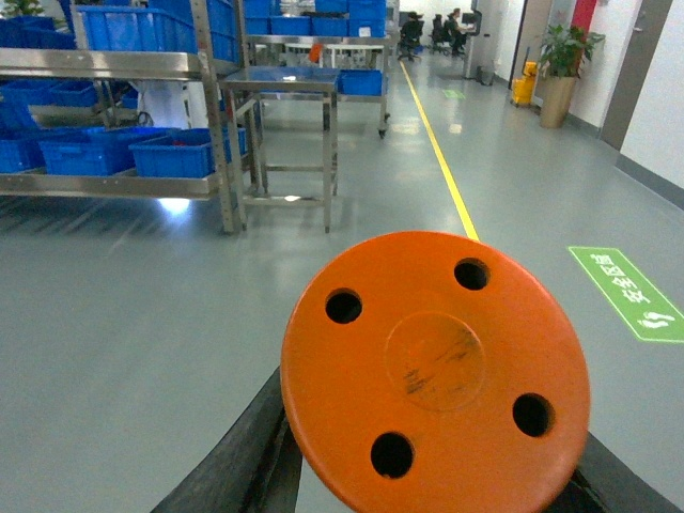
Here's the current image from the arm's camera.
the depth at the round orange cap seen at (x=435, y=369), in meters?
That's 0.065 meters.

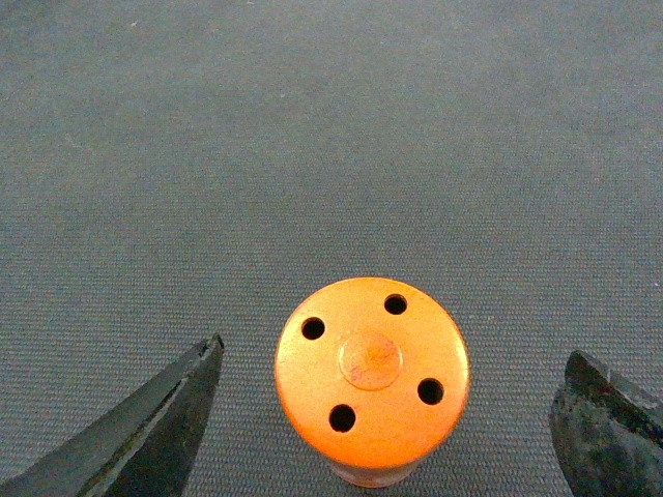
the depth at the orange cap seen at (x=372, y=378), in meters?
That's 0.092 meters.

